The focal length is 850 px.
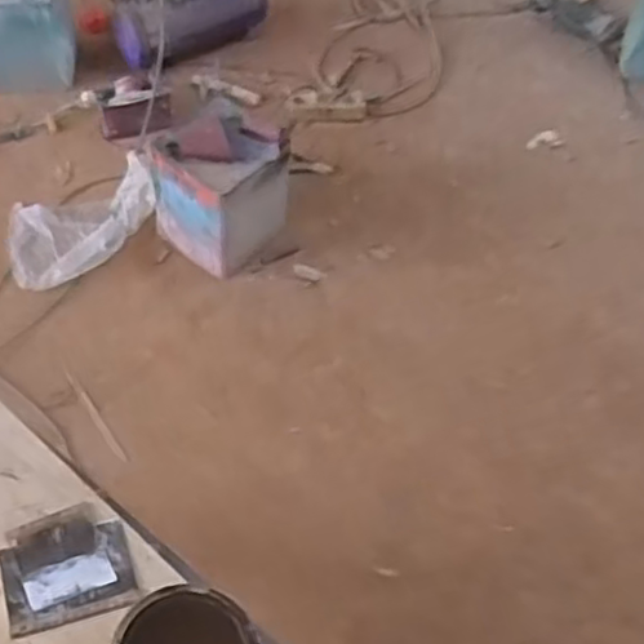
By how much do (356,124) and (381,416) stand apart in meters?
0.87

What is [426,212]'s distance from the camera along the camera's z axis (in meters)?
2.19

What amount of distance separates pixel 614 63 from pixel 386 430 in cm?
129.4

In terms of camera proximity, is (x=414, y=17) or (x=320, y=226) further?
(x=414, y=17)

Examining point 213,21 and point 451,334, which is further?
point 213,21

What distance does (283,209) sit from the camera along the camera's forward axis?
1.97 meters

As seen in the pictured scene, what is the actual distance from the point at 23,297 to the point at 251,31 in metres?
1.01

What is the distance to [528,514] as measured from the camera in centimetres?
162.0

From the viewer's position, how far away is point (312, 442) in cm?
174.4

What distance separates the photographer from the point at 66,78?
2.29 m

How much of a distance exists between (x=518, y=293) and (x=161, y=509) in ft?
3.12

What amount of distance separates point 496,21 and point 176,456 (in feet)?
4.99

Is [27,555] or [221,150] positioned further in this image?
[221,150]

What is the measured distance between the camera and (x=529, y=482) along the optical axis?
1675mm

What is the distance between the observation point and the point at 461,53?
2458mm

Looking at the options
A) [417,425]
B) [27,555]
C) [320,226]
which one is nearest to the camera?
[27,555]

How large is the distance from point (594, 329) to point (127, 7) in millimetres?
1412

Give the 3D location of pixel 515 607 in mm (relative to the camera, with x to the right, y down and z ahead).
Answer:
(356, 523, 1514)

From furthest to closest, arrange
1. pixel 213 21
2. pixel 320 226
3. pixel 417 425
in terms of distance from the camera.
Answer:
pixel 213 21 > pixel 320 226 > pixel 417 425

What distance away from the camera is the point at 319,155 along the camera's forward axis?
2262 mm

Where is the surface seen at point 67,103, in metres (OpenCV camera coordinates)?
(-0.658, -0.546, 2.271)

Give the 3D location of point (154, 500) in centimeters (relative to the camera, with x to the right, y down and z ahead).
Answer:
(-33.0, 35.0, 161.4)

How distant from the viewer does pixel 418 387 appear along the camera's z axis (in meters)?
1.82
